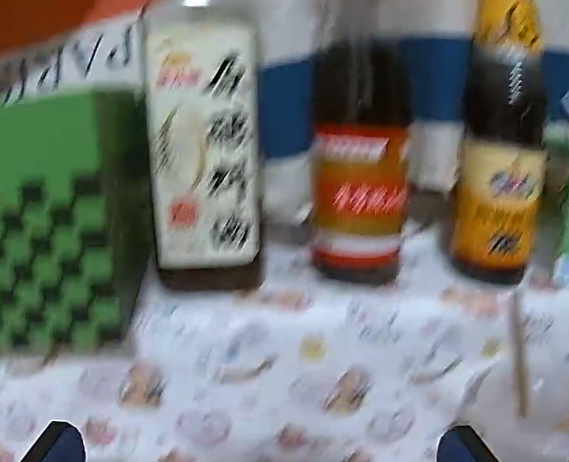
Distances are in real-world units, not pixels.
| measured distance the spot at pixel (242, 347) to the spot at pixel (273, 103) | 15.4 cm |
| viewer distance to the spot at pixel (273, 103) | 28.5 cm |
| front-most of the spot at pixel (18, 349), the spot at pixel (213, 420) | the spot at pixel (18, 349) |
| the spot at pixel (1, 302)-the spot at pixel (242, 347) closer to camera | the spot at pixel (1, 302) |
